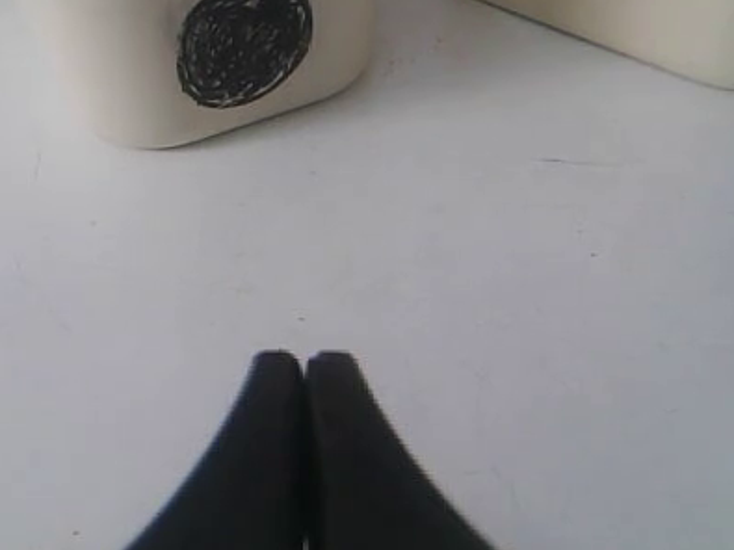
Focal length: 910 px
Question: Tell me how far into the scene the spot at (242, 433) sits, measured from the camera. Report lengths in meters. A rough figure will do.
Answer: 0.09 m

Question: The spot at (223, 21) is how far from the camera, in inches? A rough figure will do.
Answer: 15 in

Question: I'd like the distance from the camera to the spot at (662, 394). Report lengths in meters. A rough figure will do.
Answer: 0.32 m

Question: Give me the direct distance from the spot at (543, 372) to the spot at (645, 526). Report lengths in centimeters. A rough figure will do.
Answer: 6 cm

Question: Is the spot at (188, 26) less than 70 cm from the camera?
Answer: yes

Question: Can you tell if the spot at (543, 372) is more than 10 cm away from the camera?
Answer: yes

